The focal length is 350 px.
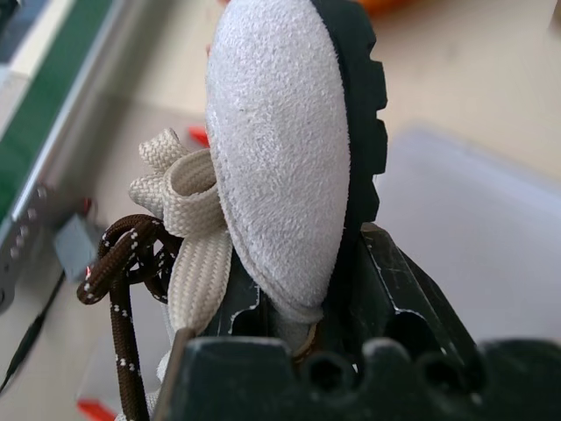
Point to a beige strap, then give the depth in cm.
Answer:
[188,189], 7.6 cm

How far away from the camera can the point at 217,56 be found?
6.6 cm

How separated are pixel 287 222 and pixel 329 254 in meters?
0.011

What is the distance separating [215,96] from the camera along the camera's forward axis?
6.5cm

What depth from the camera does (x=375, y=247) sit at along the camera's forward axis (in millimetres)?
76

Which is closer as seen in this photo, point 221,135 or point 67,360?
point 221,135

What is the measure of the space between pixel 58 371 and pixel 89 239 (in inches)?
5.17

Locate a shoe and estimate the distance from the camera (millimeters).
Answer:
(280, 158), 62 millimeters

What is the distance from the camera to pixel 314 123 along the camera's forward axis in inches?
2.51

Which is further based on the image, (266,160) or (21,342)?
(21,342)

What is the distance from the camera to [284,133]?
62 millimetres

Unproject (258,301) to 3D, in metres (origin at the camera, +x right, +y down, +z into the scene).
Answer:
(-0.004, 0.017, 0.062)

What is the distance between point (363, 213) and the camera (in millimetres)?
76

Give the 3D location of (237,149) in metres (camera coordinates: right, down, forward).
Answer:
(-0.007, -0.011, 0.063)

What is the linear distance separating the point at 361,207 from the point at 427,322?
0.086 feet

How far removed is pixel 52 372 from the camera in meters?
0.331

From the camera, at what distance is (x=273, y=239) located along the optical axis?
0.064 metres

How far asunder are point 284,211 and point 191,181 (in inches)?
0.97

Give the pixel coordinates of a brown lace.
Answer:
[123, 271]

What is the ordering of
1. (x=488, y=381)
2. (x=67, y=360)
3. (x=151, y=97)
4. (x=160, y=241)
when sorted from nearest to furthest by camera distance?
(x=488, y=381), (x=160, y=241), (x=67, y=360), (x=151, y=97)
